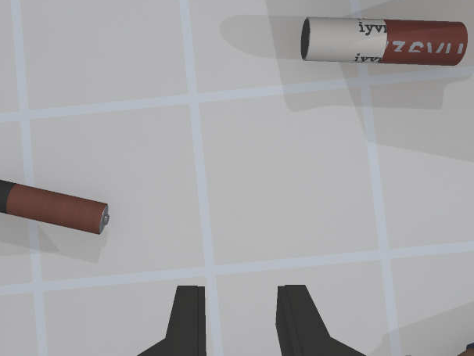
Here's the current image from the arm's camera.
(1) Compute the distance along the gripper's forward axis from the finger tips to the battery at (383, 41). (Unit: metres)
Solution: approx. 0.055 m
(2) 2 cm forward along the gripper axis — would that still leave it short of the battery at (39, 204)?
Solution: yep
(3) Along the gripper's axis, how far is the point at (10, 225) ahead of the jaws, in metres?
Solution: approx. 0.043 m
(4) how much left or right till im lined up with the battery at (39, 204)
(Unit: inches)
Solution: 2.4 in left
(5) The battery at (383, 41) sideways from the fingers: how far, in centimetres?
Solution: 4.8 cm right
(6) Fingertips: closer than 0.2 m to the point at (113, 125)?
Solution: yep
